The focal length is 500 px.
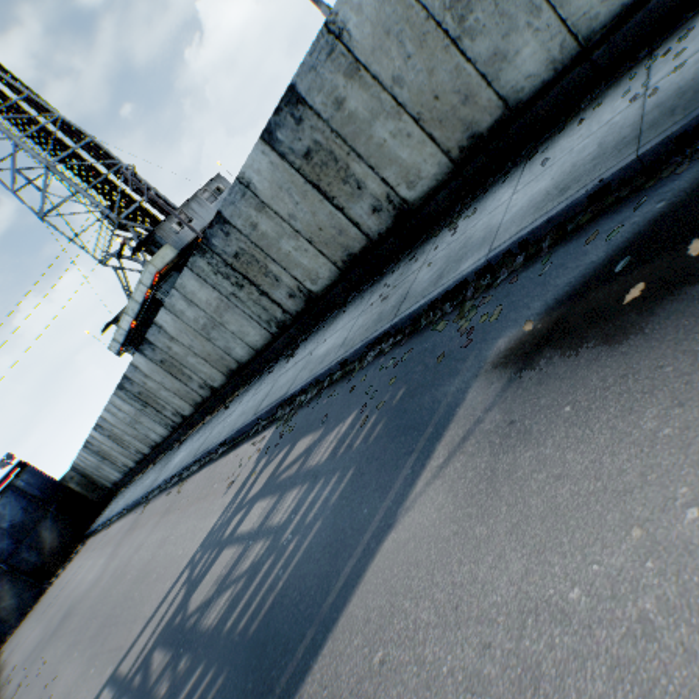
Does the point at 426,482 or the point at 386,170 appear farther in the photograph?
the point at 386,170

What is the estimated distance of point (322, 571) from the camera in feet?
14.4

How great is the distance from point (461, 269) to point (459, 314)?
2.52 feet

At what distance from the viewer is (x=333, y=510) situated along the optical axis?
16.6ft

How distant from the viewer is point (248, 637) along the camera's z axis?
467cm

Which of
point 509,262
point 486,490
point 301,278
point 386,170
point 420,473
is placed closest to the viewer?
point 486,490

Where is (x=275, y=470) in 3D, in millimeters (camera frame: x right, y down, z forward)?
(-1141, 1930, 7846)

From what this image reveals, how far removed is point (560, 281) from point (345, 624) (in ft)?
11.1

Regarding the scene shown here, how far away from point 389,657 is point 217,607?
362 centimetres

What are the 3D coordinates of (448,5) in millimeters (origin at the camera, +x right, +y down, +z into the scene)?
(1364, -4602, 6961)

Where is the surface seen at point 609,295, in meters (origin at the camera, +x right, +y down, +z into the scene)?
(1.97, -0.40, 3.66)

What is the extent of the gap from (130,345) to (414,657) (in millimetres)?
38781

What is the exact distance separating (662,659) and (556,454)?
1333 mm

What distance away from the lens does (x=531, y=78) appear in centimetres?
709

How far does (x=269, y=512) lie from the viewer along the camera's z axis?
264 inches

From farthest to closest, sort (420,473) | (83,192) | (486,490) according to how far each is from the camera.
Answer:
(83,192)
(420,473)
(486,490)

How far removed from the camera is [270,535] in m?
6.05

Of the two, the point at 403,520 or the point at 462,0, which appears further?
the point at 462,0

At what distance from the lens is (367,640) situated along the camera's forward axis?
10.6 ft

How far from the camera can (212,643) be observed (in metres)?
5.26

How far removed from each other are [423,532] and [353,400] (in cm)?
359

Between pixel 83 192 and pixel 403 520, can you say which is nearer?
pixel 403 520

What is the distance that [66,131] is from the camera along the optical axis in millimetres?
35867
